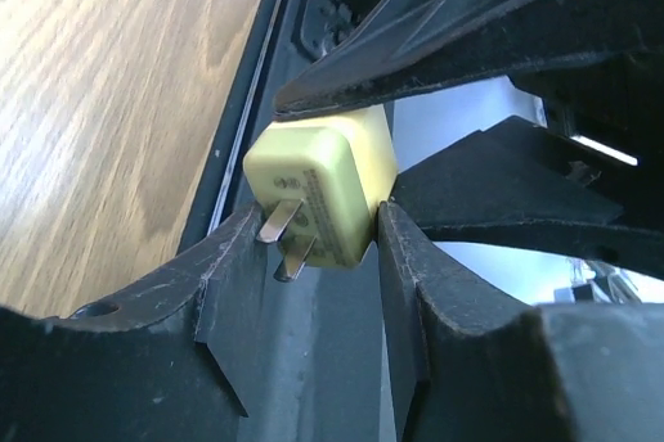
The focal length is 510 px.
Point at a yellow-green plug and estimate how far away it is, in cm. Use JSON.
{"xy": [321, 186], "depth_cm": 12.6}
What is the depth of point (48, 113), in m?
0.198
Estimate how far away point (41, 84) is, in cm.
20.0
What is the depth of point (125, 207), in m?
0.210
